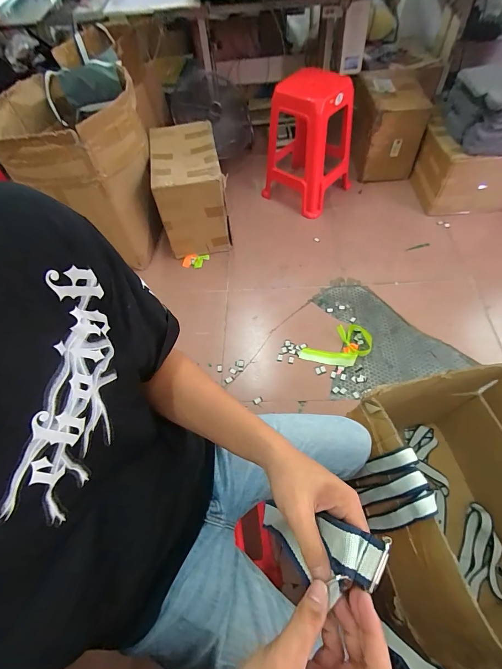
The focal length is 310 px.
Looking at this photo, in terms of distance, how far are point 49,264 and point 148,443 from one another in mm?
265

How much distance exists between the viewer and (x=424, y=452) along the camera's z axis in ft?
3.479

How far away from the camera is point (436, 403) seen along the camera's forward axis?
0.945 meters

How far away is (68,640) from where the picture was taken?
11.19 inches

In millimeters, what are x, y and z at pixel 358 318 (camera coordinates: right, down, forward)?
(499, -74, 1433)

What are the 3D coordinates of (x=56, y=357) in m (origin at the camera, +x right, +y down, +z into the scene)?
(-0.149, 0.018, 0.242)

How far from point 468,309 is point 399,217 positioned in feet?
2.201

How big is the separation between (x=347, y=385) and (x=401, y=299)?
538mm

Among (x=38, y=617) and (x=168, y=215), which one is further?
(x=168, y=215)

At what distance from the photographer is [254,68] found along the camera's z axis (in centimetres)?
227.8

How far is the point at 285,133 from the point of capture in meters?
2.275

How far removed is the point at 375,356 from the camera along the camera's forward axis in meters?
1.298

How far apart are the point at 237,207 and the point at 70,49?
1.079 metres

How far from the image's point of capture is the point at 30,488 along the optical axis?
23.2 centimetres

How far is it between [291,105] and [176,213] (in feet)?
2.464

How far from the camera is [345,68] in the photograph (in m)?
2.064

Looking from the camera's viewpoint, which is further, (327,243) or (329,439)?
(327,243)

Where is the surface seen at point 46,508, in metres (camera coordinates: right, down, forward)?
(-0.164, 0.140, 0.247)

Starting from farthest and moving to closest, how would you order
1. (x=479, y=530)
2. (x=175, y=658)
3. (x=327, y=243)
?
1. (x=327, y=243)
2. (x=479, y=530)
3. (x=175, y=658)

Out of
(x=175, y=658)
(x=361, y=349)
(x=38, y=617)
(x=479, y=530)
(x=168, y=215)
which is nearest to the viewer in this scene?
(x=38, y=617)

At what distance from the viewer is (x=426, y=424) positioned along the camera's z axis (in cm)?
110.2

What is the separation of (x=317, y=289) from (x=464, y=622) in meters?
1.241

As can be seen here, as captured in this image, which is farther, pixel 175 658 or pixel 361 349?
pixel 361 349
